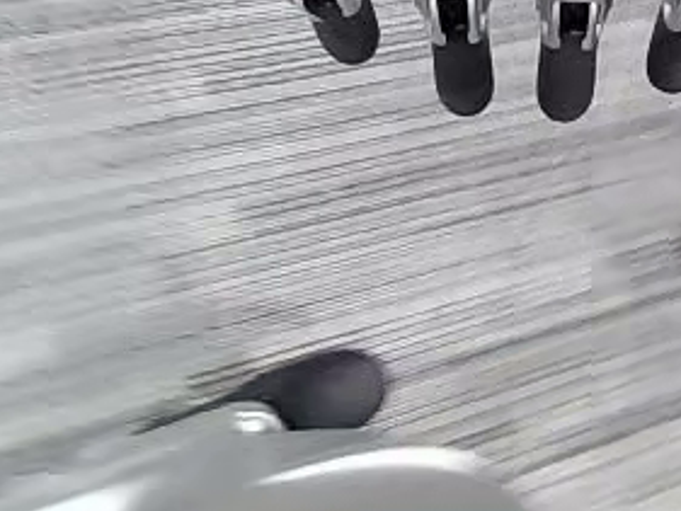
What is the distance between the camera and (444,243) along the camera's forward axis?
595mm

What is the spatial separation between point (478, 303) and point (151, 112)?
0.279m

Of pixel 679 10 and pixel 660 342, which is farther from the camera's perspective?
pixel 660 342

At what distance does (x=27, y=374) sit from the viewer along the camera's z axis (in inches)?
22.99

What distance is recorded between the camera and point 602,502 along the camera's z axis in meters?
0.593

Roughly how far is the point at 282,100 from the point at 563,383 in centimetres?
31.3

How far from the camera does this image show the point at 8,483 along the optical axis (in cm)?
58.2

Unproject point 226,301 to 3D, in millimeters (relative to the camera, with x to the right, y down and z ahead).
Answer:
(-77, 31, 586)

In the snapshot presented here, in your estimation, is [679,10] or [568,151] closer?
[679,10]

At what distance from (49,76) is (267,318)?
229 millimetres

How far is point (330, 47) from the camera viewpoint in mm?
165

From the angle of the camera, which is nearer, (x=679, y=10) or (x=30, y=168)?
(x=679, y=10)

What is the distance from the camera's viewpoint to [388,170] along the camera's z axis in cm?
59.7

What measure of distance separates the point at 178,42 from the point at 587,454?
44.7cm

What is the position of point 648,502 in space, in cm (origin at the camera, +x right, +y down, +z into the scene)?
(24.6, 20.2, 59.5)

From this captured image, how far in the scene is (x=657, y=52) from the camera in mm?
147

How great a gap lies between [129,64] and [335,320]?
0.239 meters

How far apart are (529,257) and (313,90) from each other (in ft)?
0.705

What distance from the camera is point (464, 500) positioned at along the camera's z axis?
0.270 metres

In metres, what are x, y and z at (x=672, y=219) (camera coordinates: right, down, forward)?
(0.277, -0.028, 0.599)

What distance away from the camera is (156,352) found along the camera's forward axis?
0.582m
